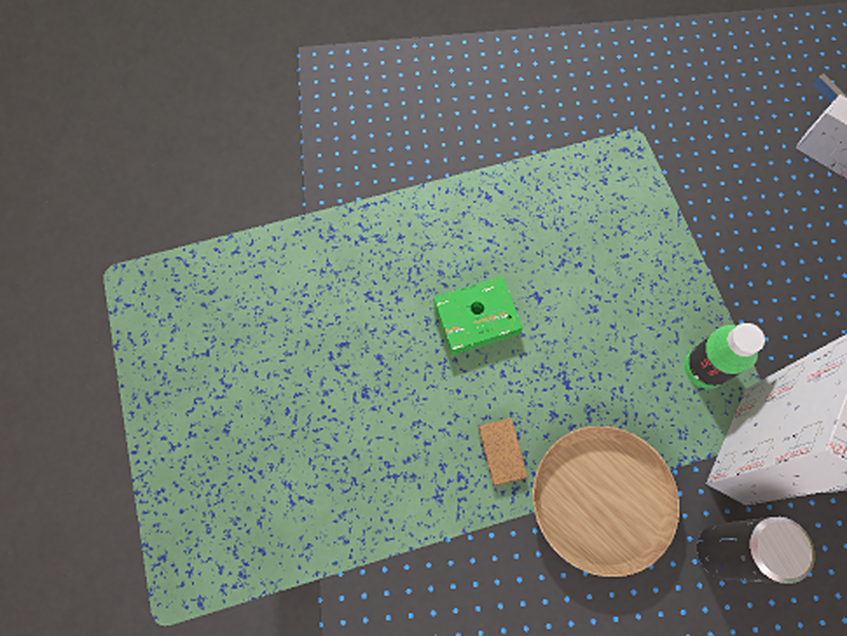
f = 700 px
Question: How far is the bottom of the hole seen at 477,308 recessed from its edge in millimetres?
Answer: 17 mm

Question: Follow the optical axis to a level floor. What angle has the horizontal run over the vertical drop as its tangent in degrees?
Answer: 19°

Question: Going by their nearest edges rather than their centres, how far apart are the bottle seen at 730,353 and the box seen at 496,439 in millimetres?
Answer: 203 mm

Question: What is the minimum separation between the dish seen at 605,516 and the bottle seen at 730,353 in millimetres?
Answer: 95 mm

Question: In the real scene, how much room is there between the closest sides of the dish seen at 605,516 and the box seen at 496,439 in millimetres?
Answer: 9 mm

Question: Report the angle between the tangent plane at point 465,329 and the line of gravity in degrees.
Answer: 90°

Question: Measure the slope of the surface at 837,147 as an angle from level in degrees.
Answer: 90°

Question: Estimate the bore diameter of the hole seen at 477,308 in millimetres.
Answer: 16 mm

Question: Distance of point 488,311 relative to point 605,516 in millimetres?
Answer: 246 mm

